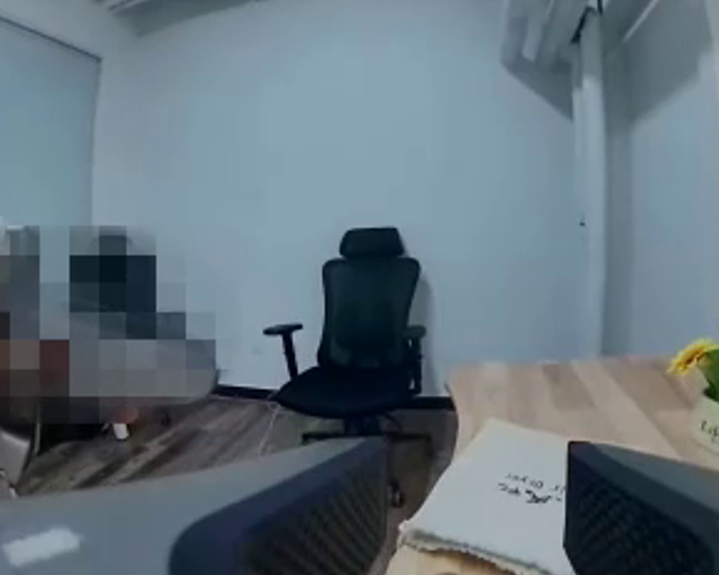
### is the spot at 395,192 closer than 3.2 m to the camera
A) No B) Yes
B)

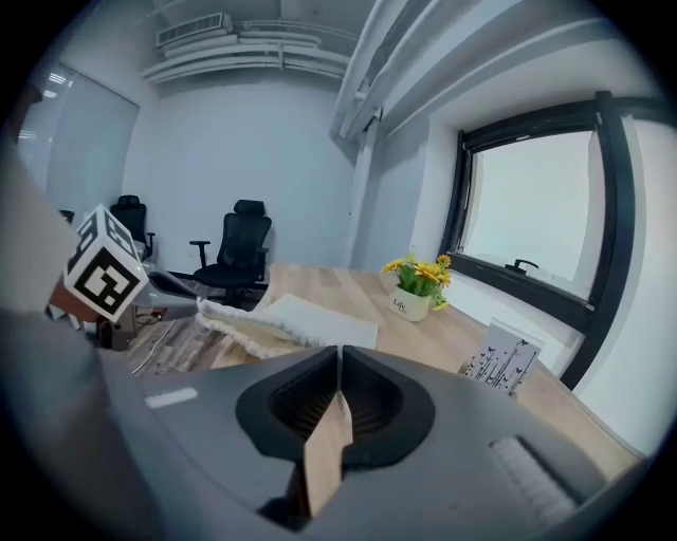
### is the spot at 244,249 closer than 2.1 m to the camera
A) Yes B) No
A)

